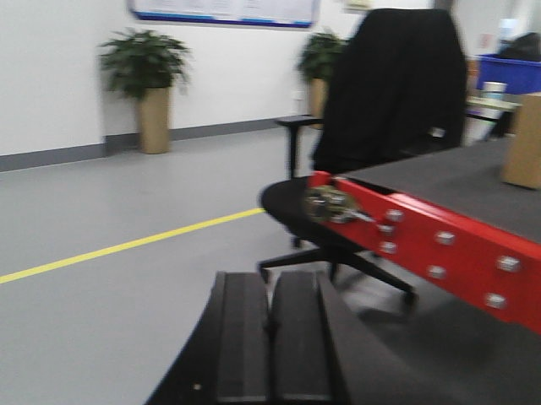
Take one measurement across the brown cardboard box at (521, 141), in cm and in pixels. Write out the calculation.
Physical span ≈ 16.5 cm
Endpoints: (521, 101), (521, 186)
Apparent span = 186 - 101 = 85 px
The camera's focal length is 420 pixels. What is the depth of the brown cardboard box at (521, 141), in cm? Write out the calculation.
Distance = focal length × physical span / apparent span = 420 × 16.5 / 85 = 81.5 cm
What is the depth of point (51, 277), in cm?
177.5
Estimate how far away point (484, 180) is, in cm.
83.1
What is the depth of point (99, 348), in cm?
141.5
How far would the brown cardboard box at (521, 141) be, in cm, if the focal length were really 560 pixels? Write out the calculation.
Distance = focal length × physical span / apparent span = 560 × 16.5 / 85 = 108.7 cm
